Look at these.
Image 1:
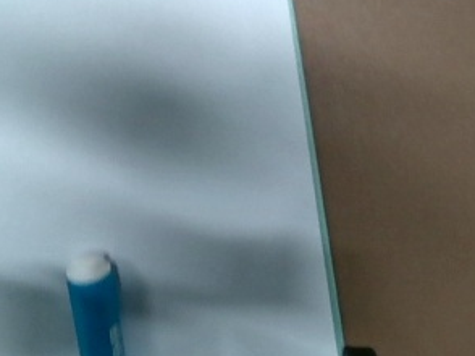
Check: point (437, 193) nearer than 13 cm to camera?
no
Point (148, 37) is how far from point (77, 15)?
approximately 2.4 cm
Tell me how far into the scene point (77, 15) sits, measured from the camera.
approximately 19.8 cm
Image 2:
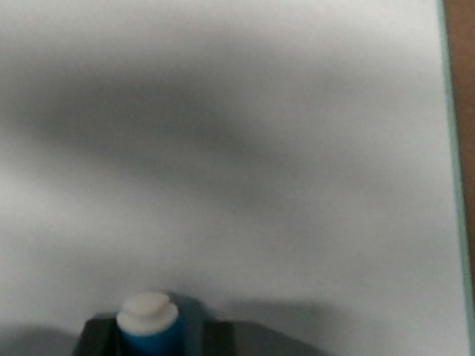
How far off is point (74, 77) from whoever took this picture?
approximately 14.8 cm
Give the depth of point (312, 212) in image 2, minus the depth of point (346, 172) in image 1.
-6.0 cm
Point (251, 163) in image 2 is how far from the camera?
approximately 15.6 cm
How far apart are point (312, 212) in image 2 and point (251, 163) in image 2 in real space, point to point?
approximately 2.0 cm
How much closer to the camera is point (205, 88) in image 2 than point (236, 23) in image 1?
5.2 cm
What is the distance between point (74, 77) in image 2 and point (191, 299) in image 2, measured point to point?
approximately 6.4 cm
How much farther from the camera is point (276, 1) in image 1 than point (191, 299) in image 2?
3.8 cm
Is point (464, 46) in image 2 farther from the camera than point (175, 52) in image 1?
no
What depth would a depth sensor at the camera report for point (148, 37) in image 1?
approximately 20.1 cm
